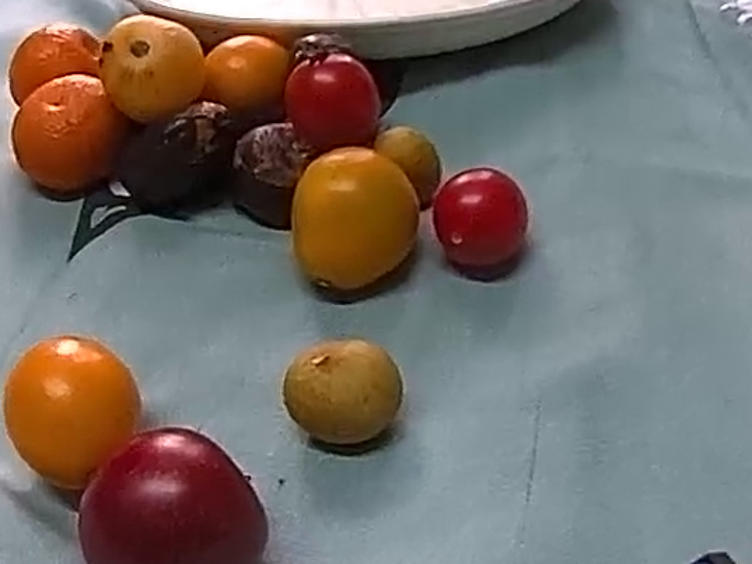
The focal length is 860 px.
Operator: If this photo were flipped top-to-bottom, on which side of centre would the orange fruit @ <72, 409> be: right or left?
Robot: left
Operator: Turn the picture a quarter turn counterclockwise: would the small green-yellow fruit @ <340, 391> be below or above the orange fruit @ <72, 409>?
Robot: above
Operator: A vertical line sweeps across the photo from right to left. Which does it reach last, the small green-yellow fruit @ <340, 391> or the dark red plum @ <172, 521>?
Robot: the dark red plum
